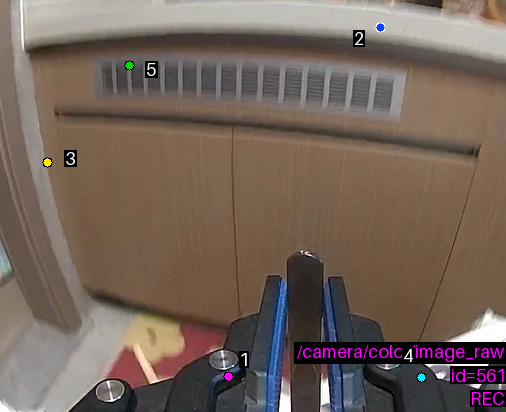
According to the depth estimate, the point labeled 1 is 7 cm from the camera.
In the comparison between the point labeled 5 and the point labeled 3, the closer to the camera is the point labeled 5.
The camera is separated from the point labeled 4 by 6 cm.
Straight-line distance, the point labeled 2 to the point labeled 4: 54 cm.
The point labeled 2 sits 49 cm from the camera.
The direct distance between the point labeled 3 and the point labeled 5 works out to 37 cm.
